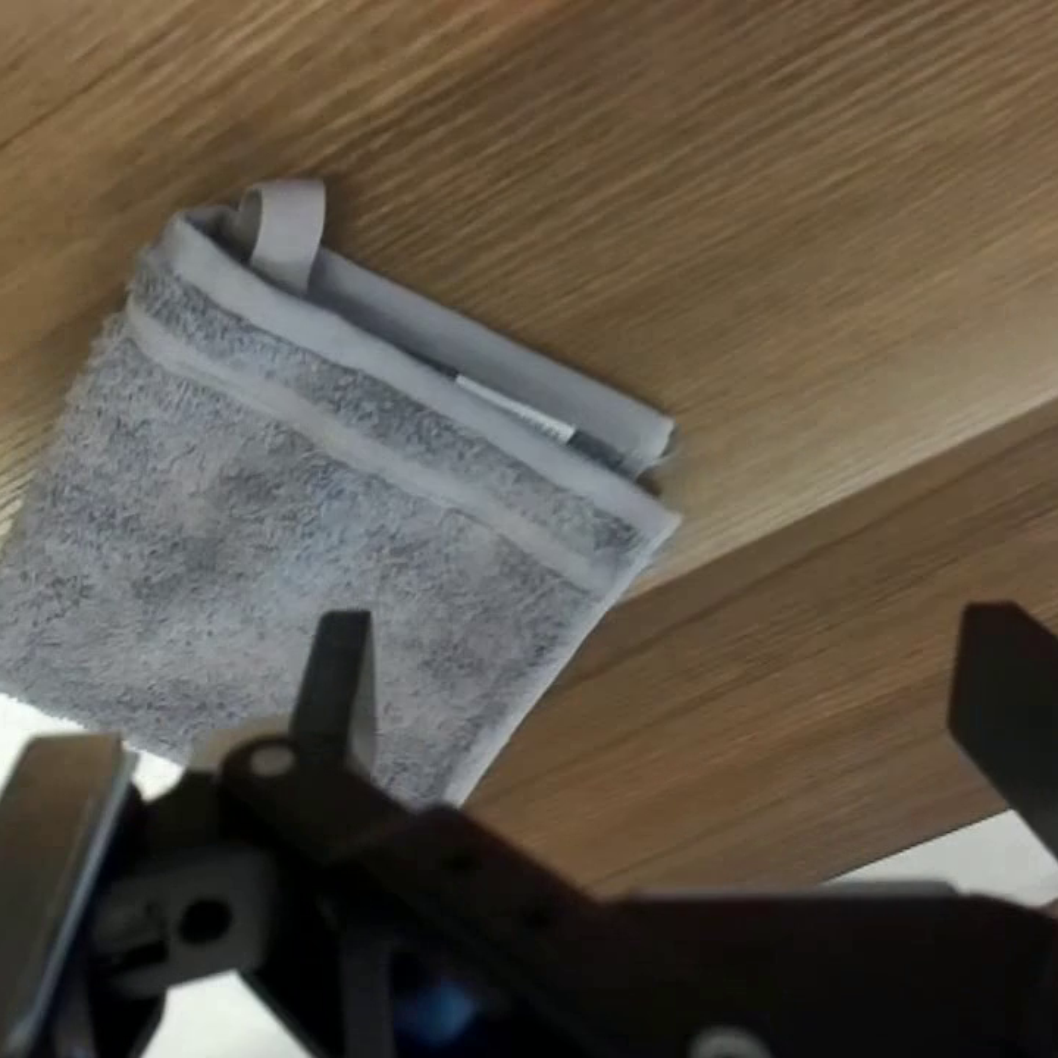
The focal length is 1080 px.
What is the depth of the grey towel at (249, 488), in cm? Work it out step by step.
Actual size ≈ 16.1 cm
Endpoints: (71, 392), (565, 660)
Size in pixels = sqrt((565 - 71)^2 + (660 - 392)^2) = 562 px
Depth = focal length * actual size / size in pixels = 1080 * 16.1 / 562 = 30.9 cm
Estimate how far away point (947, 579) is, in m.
0.349
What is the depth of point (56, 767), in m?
0.109
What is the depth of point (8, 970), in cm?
8.4
